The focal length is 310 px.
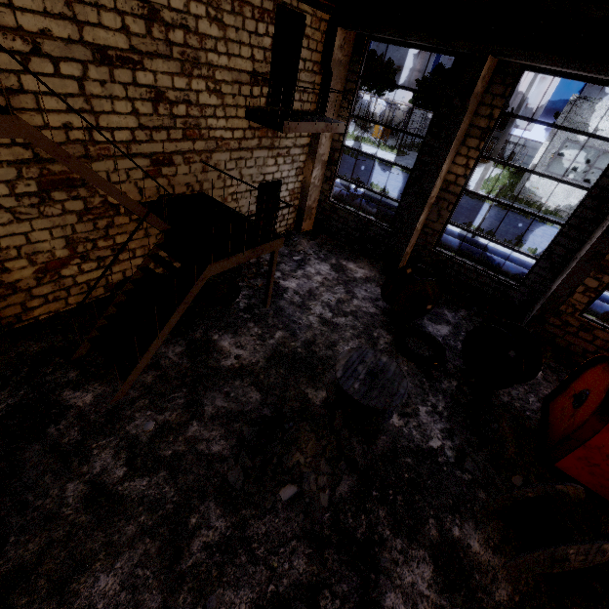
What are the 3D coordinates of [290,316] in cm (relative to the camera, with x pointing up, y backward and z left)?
(-34, -866, 39)

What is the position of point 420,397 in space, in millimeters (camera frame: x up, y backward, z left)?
(-2182, -7289, -2706)

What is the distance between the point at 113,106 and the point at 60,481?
659cm

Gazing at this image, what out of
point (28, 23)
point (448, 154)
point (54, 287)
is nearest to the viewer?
point (28, 23)

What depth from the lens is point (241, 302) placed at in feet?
28.7

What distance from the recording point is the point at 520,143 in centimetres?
3876

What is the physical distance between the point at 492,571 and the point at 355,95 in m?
12.4

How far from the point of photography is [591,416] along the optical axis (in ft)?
18.5

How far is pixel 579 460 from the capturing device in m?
6.05

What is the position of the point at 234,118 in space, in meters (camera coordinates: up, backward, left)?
(4.90, -8.26, 1.84)

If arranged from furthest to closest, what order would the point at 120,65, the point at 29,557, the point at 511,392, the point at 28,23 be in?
the point at 511,392 > the point at 120,65 > the point at 28,23 > the point at 29,557

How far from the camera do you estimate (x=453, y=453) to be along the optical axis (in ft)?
20.7

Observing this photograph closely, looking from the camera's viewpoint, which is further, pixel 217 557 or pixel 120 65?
pixel 120 65

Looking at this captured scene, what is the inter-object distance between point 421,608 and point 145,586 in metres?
3.70

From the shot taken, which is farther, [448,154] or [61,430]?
[448,154]

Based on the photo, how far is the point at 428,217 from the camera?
34.2ft

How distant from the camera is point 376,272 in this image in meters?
11.5

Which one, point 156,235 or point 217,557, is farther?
point 156,235

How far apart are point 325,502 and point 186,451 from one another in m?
2.48

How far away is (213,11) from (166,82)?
1790 millimetres

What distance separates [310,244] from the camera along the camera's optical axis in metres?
12.3

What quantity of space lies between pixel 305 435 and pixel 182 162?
22.8 feet

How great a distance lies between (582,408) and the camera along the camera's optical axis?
6.28m
